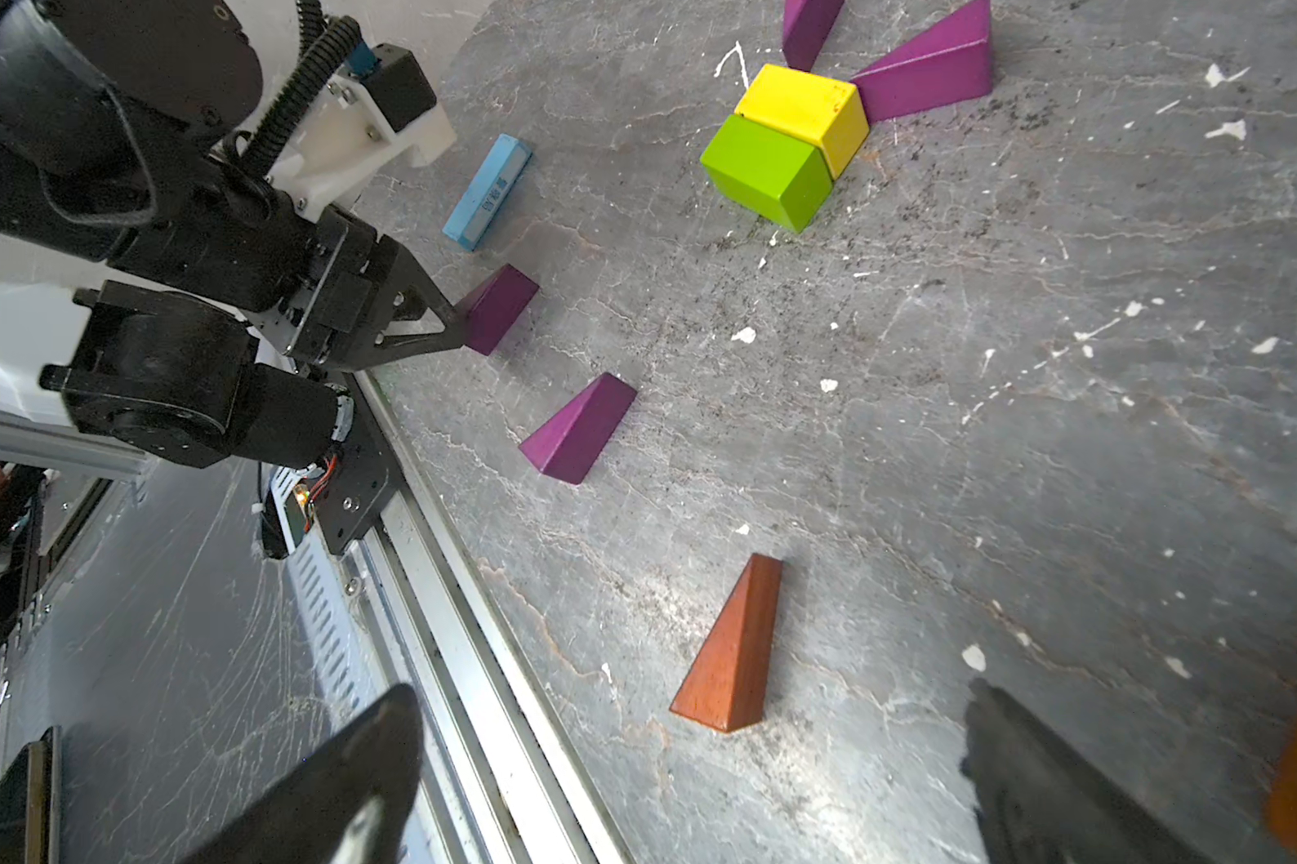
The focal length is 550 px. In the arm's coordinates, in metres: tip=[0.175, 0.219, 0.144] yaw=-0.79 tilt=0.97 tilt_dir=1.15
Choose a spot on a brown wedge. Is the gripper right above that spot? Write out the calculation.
Brown wedge: at (734, 651)
Spot straight below the gripper: (873, 683)
Gap right in the picture ≈ -0.042 m
Gap up in the picture ≈ 0.010 m
Picture right, in the arm's axes = (cos(yaw), sin(yaw)) = (cos(-0.79), sin(-0.79)) = (0.704, -0.710)
Picture up, in the arm's axes = (-sin(yaw), cos(yaw)) = (0.710, 0.704)
Move = gap right × picture right + gap up × picture up = -0.042 × (0.704, -0.710) + 0.010 × (0.710, 0.704) = (-0.022, 0.037) m
New position = tip + move = (0.175, 0.219) + (-0.022, 0.037) = (0.153, 0.256) m
Length of the move = √((-0.022)² + 0.037²) = 0.043 m
Lined up (within 0.02 m)? 0.043 ≥ 0.02, so no
